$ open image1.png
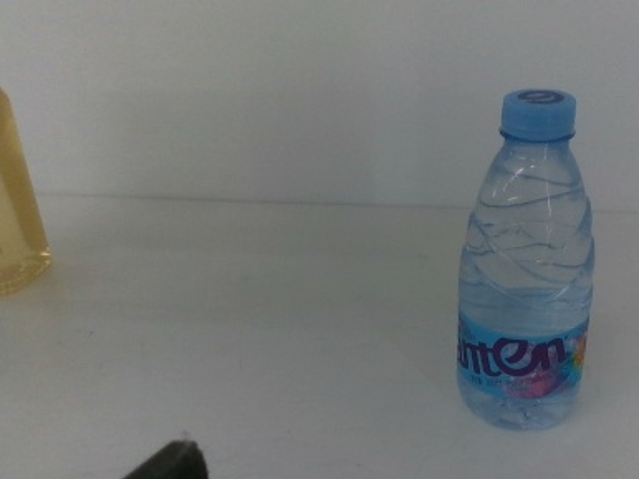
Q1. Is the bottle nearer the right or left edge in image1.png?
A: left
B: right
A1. B

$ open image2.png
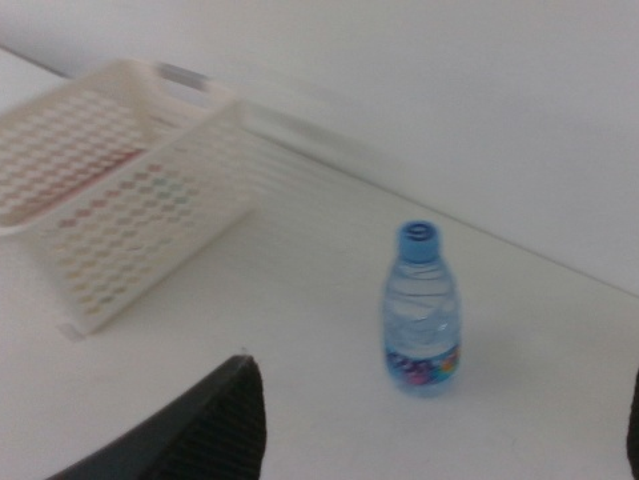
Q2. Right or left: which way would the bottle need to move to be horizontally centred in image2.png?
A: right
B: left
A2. B

